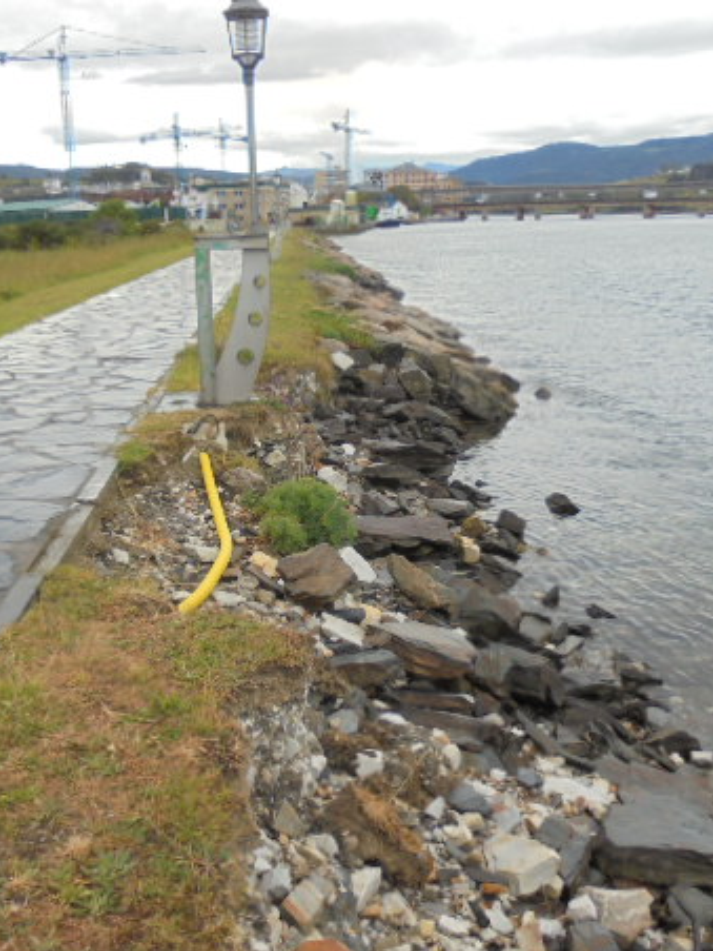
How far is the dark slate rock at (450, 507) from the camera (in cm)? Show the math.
Opposite edges: (425, 502), (474, 510)
Real span ≈ 40.4 cm
Apparent span = sqrt((474 - 425)^2 + (510 - 502)^2) = 50 px
Focal length ≈ 1010 px
Depth = focal length * real span / apparent span = 1010 * 40.4 / 50 = 816.1 cm
